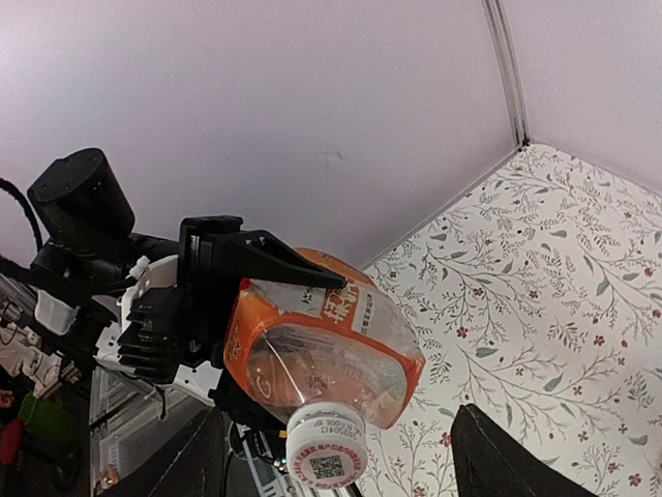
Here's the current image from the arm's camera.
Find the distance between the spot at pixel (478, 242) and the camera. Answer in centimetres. 59
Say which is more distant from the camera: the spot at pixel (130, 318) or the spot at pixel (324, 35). spot at pixel (324, 35)
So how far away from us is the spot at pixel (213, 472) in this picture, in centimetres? 8
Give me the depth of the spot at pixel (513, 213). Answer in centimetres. 60
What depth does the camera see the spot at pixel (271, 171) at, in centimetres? 56
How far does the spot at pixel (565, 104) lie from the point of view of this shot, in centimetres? 57
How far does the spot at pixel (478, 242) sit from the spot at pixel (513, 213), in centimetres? 10
